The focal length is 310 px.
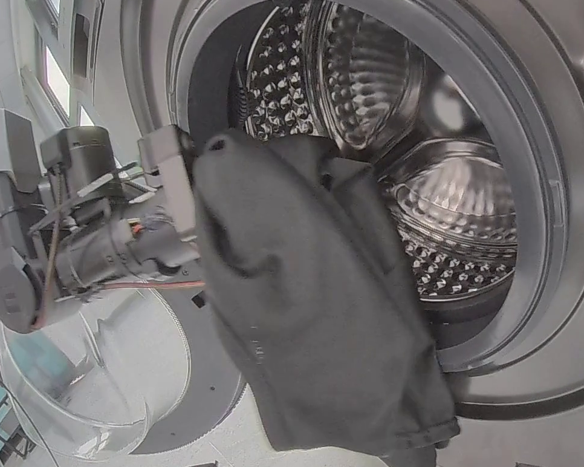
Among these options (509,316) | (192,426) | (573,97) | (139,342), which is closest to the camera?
(573,97)

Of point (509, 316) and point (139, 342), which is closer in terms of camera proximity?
point (509, 316)

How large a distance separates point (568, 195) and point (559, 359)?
0.362ft

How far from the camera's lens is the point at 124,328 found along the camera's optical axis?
34.9 cm

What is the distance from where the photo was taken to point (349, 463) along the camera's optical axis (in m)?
0.489

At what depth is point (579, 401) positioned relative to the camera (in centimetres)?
12.9

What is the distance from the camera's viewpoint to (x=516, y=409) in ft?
0.601

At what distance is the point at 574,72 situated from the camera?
0.079 m

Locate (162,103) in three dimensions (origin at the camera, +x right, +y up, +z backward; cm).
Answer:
(-12.3, 12.4, -29.3)

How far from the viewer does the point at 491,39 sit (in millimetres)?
95

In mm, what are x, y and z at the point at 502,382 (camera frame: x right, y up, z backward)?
(157, -107, -183)

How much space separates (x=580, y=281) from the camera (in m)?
0.109

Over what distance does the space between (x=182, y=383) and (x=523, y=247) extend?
1.461 feet

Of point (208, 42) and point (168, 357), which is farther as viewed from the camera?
point (168, 357)

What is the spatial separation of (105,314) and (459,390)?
38.5 cm

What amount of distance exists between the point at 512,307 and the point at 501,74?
0.120m

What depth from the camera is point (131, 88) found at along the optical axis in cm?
30.4
